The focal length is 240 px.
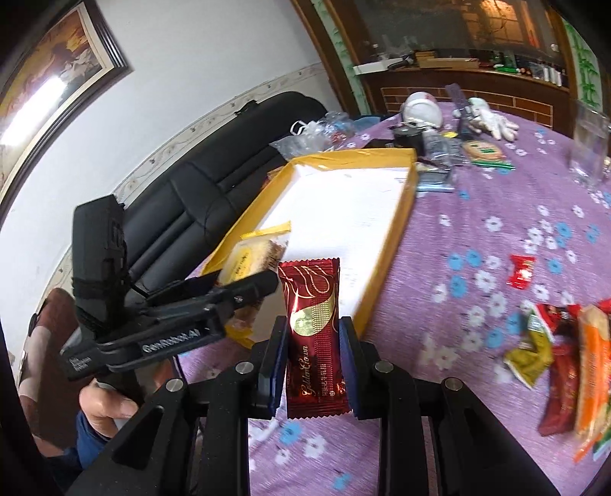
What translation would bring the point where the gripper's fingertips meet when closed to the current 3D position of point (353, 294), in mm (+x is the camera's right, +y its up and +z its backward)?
(42, 4, -110)

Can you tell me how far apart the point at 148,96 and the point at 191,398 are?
4.967 feet

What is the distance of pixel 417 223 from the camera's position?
26.8cm

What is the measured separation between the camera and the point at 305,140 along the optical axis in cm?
105.5

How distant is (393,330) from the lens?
0.197 meters

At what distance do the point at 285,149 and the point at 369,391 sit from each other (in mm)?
1085

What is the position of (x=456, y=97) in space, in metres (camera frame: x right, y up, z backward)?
(0.276, 0.316, -0.300)

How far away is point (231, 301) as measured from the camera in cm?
14.3

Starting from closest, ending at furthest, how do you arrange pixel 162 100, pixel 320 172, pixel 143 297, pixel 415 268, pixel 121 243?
1. pixel 121 243
2. pixel 143 297
3. pixel 415 268
4. pixel 320 172
5. pixel 162 100

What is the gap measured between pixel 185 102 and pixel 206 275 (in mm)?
1364

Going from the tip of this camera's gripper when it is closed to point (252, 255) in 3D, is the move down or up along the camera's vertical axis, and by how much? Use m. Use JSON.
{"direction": "up", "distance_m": 0.042}

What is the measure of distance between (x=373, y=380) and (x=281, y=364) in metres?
0.037

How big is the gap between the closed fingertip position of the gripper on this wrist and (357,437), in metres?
0.110

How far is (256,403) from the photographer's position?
66 millimetres

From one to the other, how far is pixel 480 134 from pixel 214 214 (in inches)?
42.82

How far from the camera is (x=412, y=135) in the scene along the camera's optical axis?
33.2 cm

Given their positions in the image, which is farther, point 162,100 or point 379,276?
point 162,100

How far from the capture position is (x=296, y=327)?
113 millimetres

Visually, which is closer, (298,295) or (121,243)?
(298,295)

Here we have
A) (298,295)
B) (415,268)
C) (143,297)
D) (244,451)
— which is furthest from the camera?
(415,268)

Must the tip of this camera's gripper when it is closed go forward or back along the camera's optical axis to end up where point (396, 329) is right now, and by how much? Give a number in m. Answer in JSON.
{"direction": "forward", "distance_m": 0.068}

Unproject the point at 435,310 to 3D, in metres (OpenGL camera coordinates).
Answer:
(0.113, -0.044, -0.192)

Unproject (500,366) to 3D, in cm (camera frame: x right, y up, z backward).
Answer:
(16.0, -8.8, -13.5)

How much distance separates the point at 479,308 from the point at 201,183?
3.868 feet

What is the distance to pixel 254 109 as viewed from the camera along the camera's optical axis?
1.138 meters

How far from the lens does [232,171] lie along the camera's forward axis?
1.088 meters
